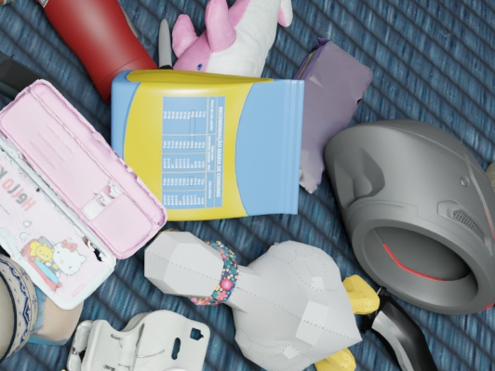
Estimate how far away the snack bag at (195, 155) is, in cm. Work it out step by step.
Edges: (110, 142), (301, 142)
Actual span ≈ 21.0 cm
Apparent span = 301 - 110 = 191 px
Focal length ≈ 850 px
Distance = focal length · actual span / apparent span = 850 · 21.0 / 191 = 93.5 cm
